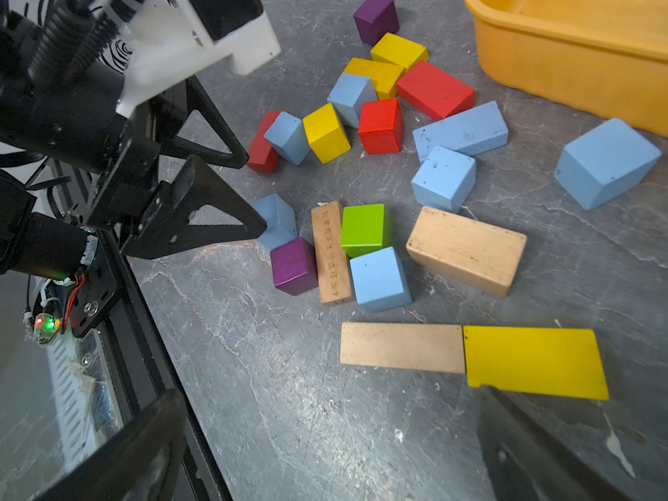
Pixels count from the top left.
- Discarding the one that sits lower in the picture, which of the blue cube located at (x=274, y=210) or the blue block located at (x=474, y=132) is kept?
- the blue block
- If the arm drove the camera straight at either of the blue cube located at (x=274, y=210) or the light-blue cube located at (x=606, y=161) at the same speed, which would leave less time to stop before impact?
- the light-blue cube
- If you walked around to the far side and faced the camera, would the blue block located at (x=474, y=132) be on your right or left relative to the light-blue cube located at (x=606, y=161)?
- right
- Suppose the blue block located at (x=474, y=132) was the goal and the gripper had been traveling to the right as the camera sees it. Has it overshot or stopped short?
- stopped short
